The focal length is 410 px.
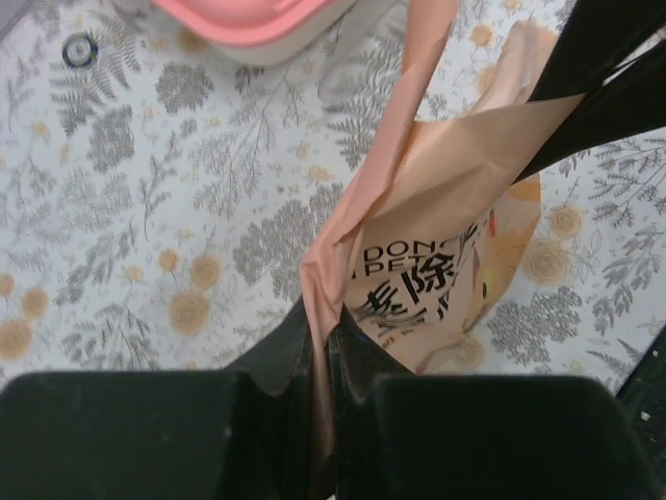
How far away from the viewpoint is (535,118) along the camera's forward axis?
0.105m

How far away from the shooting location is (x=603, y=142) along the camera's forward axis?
0.101 m

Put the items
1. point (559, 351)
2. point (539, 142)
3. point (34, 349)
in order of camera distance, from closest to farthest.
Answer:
point (539, 142) < point (559, 351) < point (34, 349)

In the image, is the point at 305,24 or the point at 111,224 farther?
the point at 111,224

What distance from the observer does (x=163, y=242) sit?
15.58 inches

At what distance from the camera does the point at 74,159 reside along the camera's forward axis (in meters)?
0.419

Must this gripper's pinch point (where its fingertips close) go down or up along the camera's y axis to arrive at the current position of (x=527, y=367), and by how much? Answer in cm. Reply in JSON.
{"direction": "down", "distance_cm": 7.9}

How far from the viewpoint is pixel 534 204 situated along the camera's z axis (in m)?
0.257

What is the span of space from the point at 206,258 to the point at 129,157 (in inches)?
5.35

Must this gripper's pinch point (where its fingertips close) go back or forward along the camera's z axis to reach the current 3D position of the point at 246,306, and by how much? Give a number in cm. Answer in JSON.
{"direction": "forward", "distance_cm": 22.9}

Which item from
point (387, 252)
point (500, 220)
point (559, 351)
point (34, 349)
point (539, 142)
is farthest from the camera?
point (34, 349)

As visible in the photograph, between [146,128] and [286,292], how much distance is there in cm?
22.4

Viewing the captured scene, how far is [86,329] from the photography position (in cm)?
39.0

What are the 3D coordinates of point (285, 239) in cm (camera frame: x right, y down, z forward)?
(-3.7, -1.4, 38.4)

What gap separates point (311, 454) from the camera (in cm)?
9.1

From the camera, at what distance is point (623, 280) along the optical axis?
1.150 feet

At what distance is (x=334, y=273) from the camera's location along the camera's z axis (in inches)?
4.20

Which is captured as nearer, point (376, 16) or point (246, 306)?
point (246, 306)

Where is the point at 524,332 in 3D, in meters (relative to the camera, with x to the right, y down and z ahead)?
(0.174, 0.068, 0.352)

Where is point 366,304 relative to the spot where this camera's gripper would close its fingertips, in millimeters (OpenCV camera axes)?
(17, 1, 7)

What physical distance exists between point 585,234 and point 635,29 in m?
0.330

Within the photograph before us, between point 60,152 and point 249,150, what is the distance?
0.202 metres

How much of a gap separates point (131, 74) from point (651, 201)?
519mm

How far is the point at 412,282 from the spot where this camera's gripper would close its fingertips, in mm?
37

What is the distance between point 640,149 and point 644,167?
0.017 meters

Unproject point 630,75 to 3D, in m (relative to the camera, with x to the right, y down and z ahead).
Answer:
(0.065, -0.038, 0.086)
